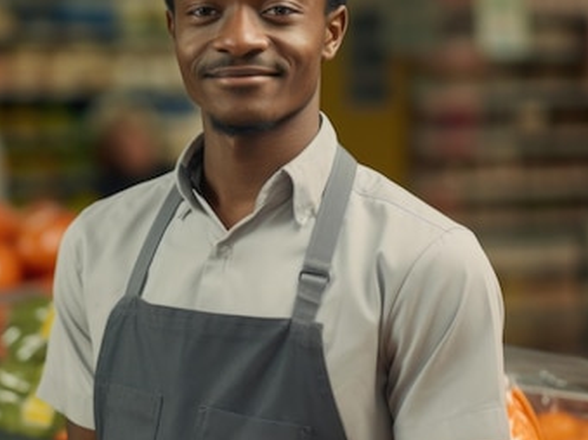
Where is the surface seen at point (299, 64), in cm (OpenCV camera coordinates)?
(1, -18, 173)

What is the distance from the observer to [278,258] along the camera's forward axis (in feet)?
5.74

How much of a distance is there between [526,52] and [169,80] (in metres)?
2.38

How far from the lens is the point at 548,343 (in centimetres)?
924

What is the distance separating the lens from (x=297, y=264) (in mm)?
1733

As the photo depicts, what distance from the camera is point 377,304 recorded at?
5.45 ft

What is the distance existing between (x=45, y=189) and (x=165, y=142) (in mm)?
867

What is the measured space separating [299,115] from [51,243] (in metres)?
2.15

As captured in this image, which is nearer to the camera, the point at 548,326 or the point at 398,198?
the point at 398,198

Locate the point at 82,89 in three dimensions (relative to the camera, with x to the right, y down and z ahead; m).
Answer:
(-1.42, -0.88, 9.75)

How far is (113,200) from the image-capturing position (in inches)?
77.5

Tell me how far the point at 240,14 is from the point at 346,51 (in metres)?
7.26

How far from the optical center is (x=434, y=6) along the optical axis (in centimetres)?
870

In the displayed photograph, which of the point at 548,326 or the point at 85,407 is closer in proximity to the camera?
the point at 85,407

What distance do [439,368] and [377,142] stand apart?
7.49m

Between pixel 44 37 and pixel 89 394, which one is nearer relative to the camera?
pixel 89 394

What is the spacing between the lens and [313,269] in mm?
1695

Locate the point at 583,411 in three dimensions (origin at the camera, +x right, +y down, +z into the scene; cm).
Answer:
(46, 30, 234)

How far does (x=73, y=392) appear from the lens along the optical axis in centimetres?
192

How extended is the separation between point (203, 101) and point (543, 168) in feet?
26.2

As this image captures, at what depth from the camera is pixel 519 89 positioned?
369 inches
